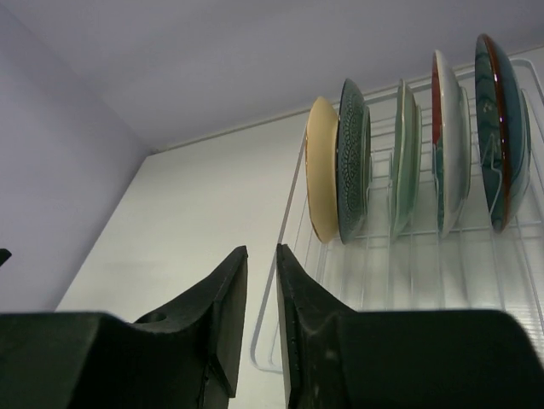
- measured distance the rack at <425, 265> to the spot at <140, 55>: 80.4 centimetres
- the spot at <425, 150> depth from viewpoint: 53.1 centimetres
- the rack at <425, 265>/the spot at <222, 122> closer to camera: the rack at <425, 265>
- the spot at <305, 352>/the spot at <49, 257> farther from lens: the spot at <49, 257>
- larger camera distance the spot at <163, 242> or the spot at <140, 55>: the spot at <140, 55>
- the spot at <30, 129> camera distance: 80.1 centimetres
